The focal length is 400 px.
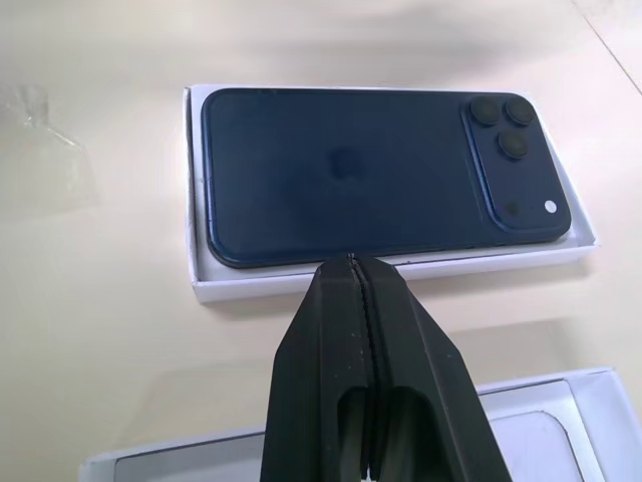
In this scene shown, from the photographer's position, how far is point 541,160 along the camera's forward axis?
18.1 centimetres

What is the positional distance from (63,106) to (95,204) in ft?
0.187

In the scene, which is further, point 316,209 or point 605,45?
point 605,45

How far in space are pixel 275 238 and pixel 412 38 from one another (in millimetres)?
168

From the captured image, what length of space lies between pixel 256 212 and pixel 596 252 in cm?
16.2

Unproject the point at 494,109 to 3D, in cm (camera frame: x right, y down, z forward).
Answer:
(8.5, -6.2, 18.7)

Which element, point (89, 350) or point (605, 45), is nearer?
point (89, 350)

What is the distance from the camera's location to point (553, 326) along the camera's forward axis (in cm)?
16.8

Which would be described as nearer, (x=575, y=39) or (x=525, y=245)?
(x=525, y=245)

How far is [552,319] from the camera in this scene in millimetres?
170

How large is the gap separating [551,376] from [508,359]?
0.053ft

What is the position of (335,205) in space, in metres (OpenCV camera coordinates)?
(0.008, -0.014, 0.155)

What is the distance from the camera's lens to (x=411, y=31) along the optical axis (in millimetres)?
238

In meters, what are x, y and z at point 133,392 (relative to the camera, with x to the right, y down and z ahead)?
(-0.064, 0.053, 0.138)

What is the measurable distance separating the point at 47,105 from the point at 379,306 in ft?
0.631

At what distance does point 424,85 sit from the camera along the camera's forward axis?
220 mm

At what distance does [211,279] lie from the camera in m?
0.143

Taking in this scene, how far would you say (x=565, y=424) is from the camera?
14.6cm

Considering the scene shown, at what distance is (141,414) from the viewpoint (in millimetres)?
135

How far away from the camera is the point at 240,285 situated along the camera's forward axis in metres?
0.145

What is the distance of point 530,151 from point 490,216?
0.144 ft
